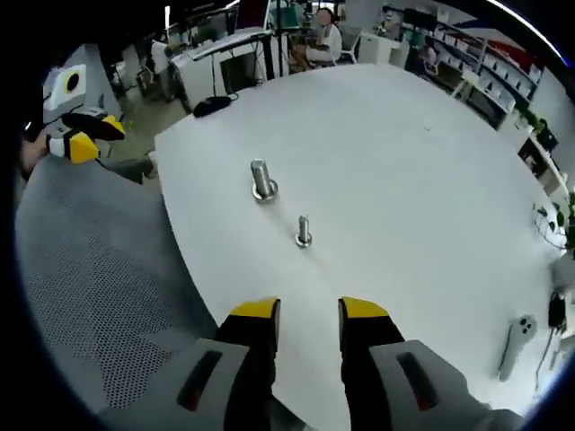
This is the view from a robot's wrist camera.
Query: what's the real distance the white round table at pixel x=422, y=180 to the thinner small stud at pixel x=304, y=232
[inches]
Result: 9.6 inches
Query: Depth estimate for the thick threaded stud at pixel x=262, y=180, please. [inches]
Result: 9.2 inches
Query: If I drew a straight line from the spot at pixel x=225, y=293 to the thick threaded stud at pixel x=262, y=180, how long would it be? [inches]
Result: 5.9 inches
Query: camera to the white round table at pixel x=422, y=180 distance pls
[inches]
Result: 11.5 inches
